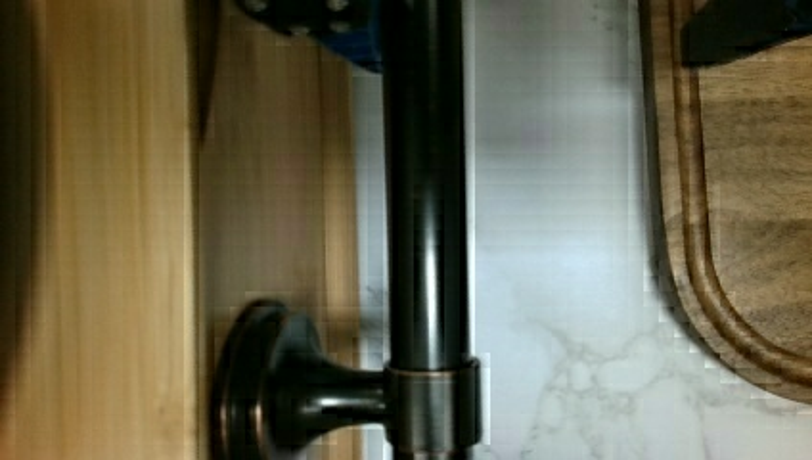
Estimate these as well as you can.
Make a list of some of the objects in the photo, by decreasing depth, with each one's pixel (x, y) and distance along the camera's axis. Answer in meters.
wooden cutting board: [732, 146]; 0.204 m
dark bronze metal bar: [422, 39]; 0.145 m

